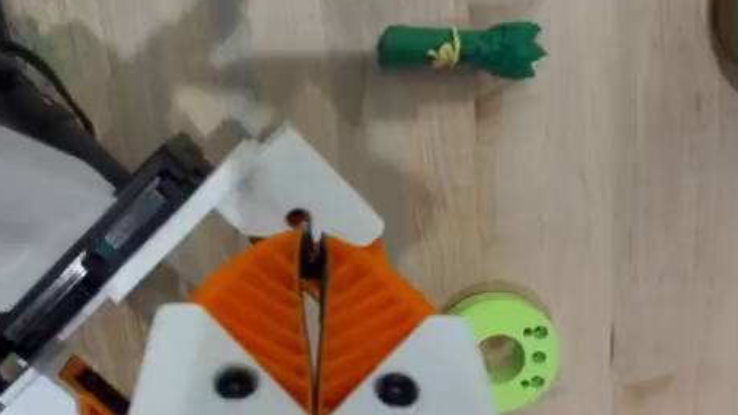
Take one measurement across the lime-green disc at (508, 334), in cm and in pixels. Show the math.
True size ≈ 8.6 cm
Endpoints: (487, 292), (540, 396)
Size in the image = sqrt((540 - 487)^2 + (396 - 292)^2) = 117 px
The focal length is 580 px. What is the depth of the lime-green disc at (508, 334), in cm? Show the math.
Distance from the camera = focal length * true size / size in the image = 580 * 8.6 / 117 = 42.6 cm
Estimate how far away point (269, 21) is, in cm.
36.3
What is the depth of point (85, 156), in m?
0.20
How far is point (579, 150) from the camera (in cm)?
38.5
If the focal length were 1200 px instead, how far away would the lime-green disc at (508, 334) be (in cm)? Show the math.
Distance from the camera = focal length * true size / size in the image = 1200 * 8.6 / 117 = 88.2 cm
